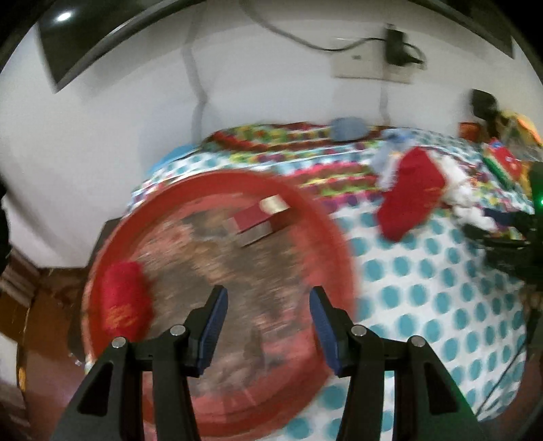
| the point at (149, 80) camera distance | 28 cm |
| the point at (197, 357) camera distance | 7 cm |
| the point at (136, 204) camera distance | 32 cm |
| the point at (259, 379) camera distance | 15 cm |
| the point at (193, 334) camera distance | 7 cm |
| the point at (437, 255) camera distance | 19 cm |
